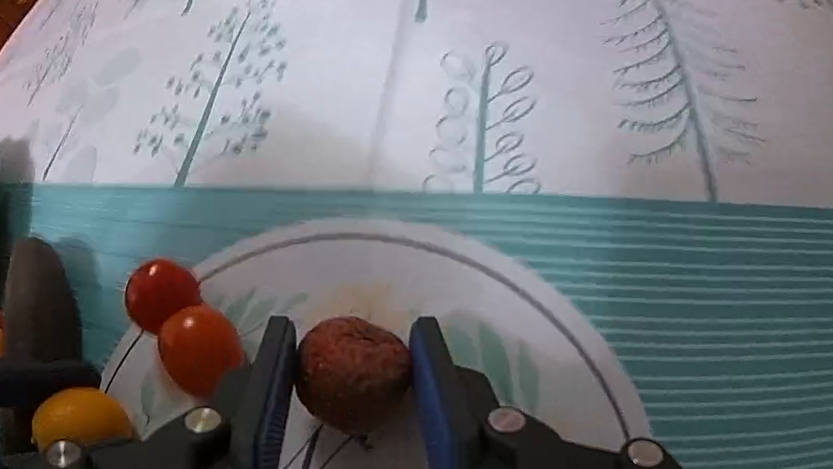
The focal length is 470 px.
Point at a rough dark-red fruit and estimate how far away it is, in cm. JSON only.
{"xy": [355, 371], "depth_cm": 10.5}
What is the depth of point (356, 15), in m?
0.214
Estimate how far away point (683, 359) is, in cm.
10.1
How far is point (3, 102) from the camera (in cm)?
35.2
